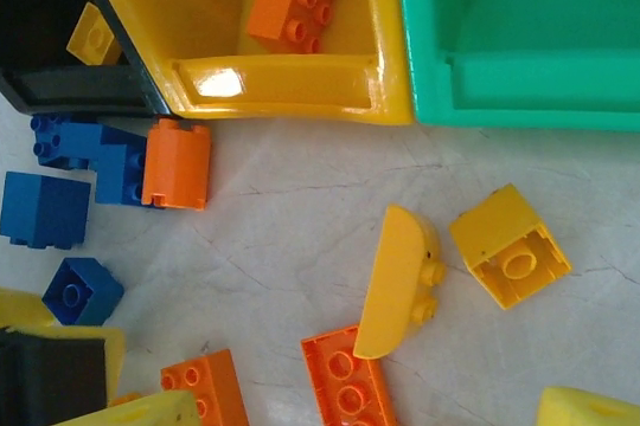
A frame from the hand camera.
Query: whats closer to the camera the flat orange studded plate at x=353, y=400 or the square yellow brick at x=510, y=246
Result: the square yellow brick
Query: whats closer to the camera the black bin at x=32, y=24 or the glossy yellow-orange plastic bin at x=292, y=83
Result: the glossy yellow-orange plastic bin
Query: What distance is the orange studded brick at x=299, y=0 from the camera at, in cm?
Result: ~20.4 centimeters
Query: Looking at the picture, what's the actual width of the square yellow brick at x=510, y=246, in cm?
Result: ~3.2 centimeters
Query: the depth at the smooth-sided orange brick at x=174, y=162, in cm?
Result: ~23.1 centimeters
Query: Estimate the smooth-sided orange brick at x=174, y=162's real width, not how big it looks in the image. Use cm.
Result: ~3.2 centimeters
